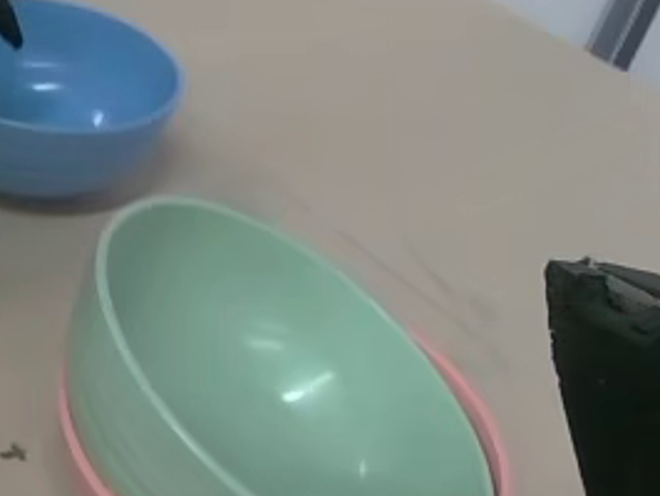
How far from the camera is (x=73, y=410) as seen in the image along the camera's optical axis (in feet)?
0.79

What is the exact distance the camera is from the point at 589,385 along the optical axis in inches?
3.85

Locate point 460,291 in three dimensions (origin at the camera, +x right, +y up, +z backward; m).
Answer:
(0.055, -0.019, -0.452)

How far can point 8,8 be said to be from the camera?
39.0cm

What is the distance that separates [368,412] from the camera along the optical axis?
30.3 centimetres

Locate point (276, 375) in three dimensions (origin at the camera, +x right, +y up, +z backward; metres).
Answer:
(-0.017, -0.039, -0.307)

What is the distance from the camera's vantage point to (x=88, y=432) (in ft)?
0.76

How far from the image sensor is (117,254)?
0.26 m

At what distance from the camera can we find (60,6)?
1.428 feet

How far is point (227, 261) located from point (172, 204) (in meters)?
0.03

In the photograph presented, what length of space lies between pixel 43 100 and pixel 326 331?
0.660 ft

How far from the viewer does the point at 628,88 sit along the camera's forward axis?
0.84 metres

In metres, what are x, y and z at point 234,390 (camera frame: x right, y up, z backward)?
(-0.029, -0.043, -0.298)

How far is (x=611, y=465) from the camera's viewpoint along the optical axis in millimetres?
93

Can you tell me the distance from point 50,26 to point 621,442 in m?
0.40
